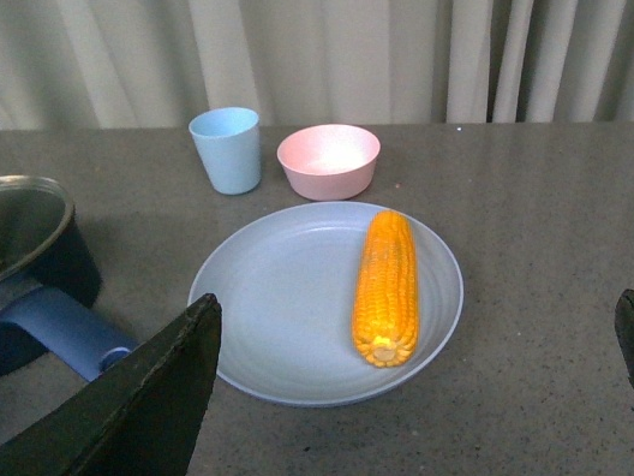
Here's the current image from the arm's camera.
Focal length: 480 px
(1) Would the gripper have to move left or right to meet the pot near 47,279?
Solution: left
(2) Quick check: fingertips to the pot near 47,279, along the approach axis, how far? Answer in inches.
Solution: 8.1 in
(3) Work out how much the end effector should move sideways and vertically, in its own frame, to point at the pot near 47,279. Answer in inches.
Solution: 10.2 in left, 6.5 in down
